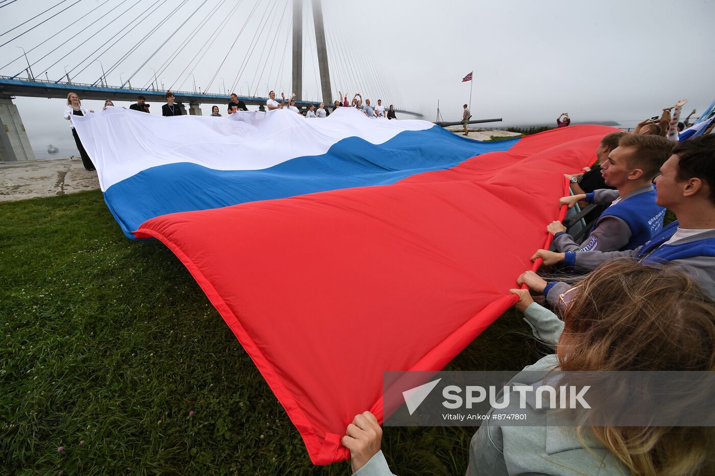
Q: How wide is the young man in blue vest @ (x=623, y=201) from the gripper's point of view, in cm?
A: 40.5 centimetres
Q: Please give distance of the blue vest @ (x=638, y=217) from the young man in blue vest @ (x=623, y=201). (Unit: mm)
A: 138 millimetres
